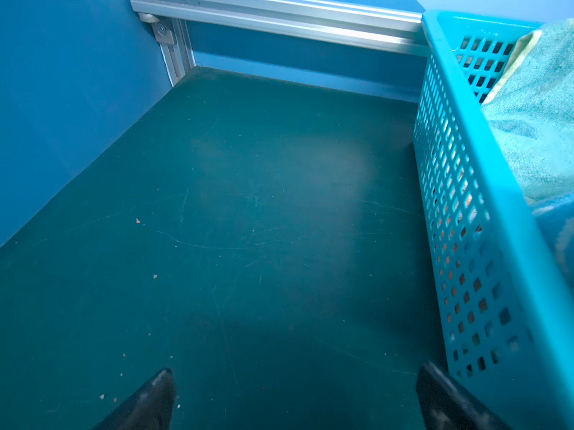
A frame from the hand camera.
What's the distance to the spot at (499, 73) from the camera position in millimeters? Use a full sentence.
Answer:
The distance between the lens and the spot at (499, 73) is 248 mm.
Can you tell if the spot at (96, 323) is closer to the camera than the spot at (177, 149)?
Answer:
Yes
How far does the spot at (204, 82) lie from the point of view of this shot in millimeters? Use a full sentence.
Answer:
In camera coordinates, the spot at (204, 82) has a depth of 359 mm.
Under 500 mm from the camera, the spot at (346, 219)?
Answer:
Yes
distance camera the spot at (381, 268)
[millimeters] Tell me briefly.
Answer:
The depth of the spot at (381, 268) is 185 mm.
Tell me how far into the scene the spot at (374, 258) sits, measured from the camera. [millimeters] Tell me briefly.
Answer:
The scene depth at the spot at (374, 258) is 191 mm.
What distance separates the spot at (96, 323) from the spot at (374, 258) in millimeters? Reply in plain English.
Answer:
Straight-line distance, the spot at (96, 323) to the spot at (374, 258): 200 mm.
